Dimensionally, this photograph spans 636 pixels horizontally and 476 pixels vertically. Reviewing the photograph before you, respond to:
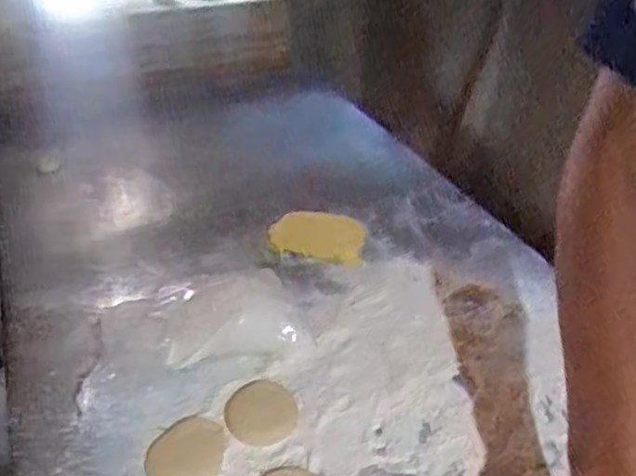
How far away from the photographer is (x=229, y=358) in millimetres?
619

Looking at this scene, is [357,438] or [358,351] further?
[358,351]

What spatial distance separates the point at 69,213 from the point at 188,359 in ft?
1.21

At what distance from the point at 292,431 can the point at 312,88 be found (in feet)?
1.65

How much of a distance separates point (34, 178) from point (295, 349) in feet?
1.52

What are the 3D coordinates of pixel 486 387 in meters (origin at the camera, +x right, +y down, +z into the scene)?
(0.168, 0.148, 0.624)

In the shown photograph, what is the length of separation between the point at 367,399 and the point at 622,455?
232 millimetres

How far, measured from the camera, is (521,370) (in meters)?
0.64

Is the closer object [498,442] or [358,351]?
[498,442]

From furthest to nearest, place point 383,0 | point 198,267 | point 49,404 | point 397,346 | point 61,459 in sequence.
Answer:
point 383,0, point 198,267, point 397,346, point 49,404, point 61,459

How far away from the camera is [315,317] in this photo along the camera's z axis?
2.152ft

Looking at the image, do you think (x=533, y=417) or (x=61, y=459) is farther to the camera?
(x=533, y=417)

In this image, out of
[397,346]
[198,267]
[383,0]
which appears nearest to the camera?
[397,346]

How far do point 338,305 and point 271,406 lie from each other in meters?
0.14

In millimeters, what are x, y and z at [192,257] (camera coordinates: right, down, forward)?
(-150, 24, 747)

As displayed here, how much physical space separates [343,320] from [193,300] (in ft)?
0.53

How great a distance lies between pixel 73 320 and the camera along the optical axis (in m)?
0.70

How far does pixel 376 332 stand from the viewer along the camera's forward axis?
2.139 feet

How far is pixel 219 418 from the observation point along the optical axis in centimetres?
56.0

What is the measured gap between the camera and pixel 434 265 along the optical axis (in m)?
0.78

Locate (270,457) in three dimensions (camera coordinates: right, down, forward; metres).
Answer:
(-0.041, 0.189, 0.540)

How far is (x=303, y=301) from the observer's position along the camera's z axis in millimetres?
674

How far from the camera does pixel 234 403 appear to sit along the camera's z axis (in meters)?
0.58
